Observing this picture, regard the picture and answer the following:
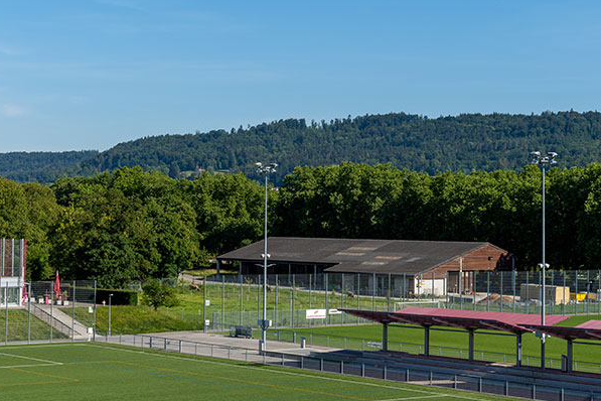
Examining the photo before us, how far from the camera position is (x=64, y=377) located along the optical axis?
180 ft

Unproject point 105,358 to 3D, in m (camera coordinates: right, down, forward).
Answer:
(-12.48, 10.09, 65.08)

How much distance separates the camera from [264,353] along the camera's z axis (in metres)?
66.0

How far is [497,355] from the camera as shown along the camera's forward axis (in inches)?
2550

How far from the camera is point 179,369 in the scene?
58887 mm

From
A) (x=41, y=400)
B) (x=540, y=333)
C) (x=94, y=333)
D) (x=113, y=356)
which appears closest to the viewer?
(x=41, y=400)

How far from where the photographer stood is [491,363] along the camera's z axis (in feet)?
189

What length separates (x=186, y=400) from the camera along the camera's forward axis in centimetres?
4656

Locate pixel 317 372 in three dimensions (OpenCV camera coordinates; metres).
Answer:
(0.98, 9.78, 57.59)

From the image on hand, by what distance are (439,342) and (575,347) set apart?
10.2 m

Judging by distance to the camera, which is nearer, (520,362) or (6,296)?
(520,362)

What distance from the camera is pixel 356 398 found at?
47.4m

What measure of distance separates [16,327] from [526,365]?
40.3 metres

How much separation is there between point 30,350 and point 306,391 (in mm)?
27601

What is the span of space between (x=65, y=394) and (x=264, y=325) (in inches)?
811

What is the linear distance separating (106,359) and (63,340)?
13913 millimetres

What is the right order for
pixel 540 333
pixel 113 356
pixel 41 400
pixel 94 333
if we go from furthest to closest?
pixel 94 333
pixel 113 356
pixel 540 333
pixel 41 400

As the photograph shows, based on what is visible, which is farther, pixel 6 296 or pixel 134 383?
pixel 6 296

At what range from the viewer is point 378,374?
5677 centimetres

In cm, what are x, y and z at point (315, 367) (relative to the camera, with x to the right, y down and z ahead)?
(89, 981, 5953)

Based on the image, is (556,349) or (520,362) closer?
(520,362)

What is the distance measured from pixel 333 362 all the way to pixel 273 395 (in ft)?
40.7

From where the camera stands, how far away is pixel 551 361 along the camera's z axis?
2268 inches
